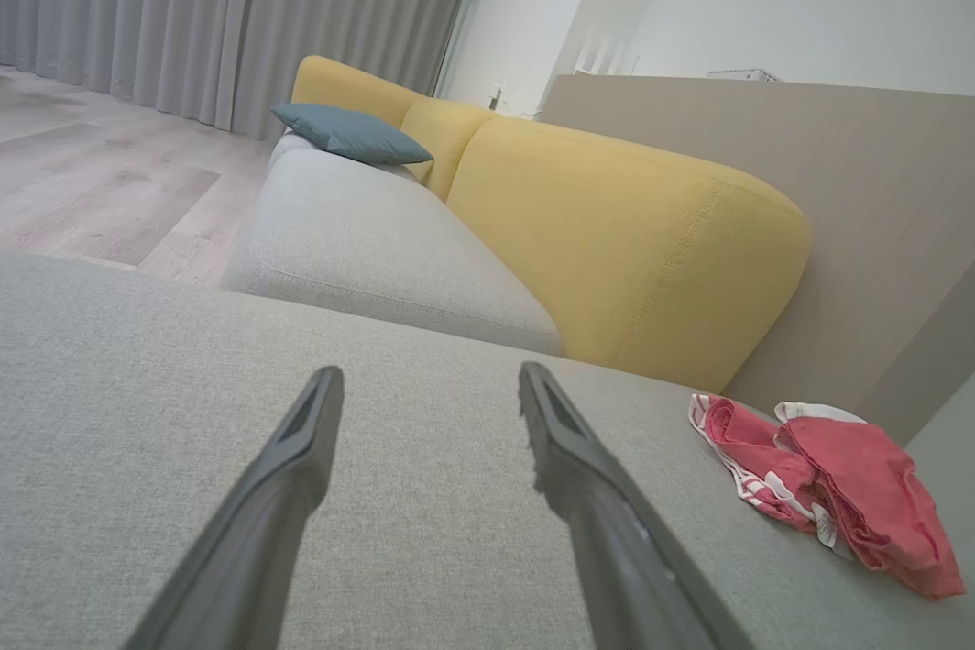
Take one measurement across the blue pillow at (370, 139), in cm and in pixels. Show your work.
Real span ≈ 66.0 cm
Endpoints: (272, 110), (433, 158)
Span in the image = √((433 − 272)² + (158 − 110)²) = 168 px
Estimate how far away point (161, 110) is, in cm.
314.0
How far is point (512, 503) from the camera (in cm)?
29.3
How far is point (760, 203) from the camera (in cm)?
67.4
